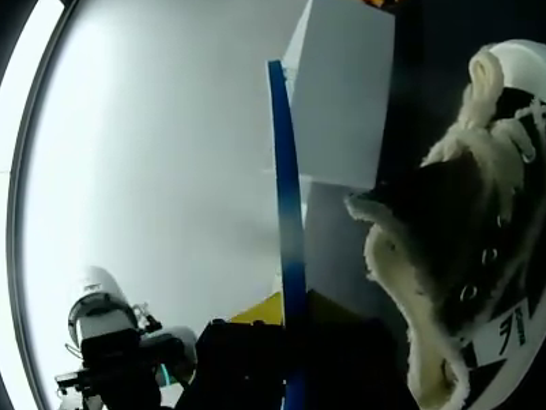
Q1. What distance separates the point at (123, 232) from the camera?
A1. approx. 1498 millimetres

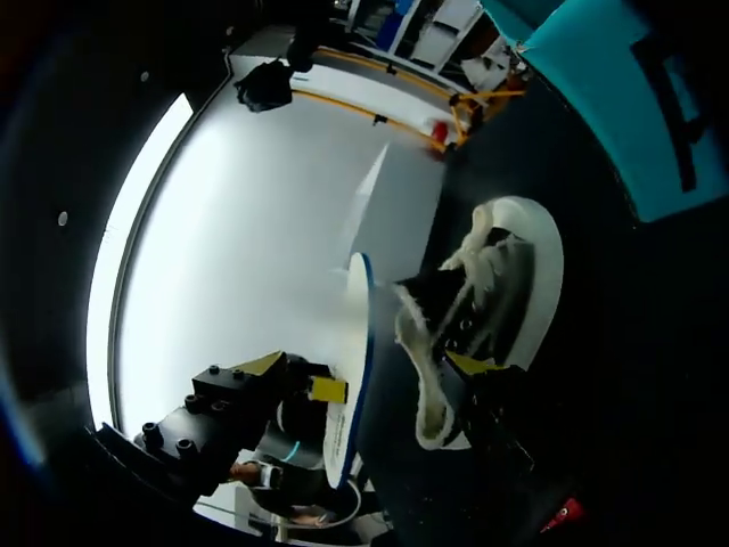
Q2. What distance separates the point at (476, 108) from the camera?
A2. approx. 1660 millimetres

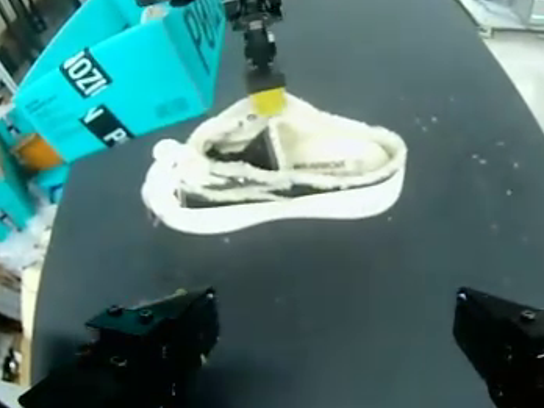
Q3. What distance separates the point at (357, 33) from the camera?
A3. approx. 450 millimetres

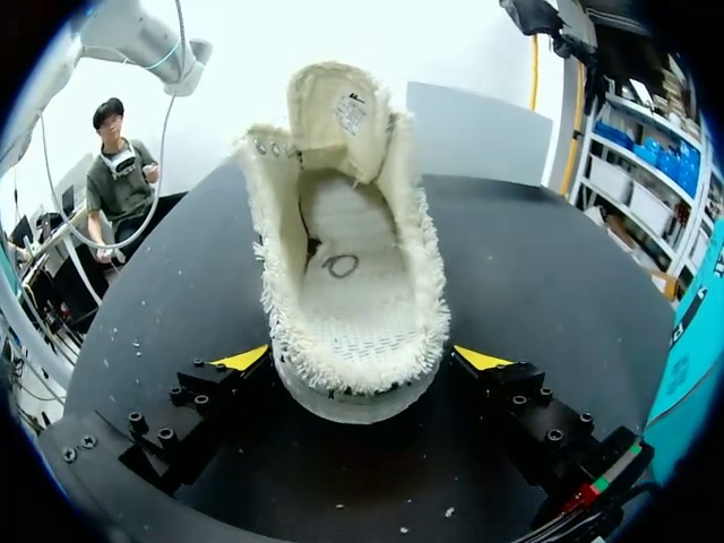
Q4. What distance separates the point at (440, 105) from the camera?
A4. approx. 261 millimetres

